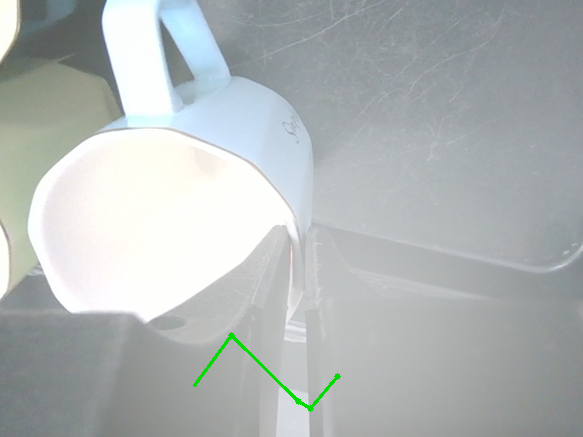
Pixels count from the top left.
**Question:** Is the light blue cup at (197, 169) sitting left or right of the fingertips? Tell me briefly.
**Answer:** Relative to the gripper, the light blue cup at (197, 169) is on the left.

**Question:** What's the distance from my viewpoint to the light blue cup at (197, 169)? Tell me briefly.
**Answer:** In this image, the depth of the light blue cup at (197, 169) is roughly 7.7 in.

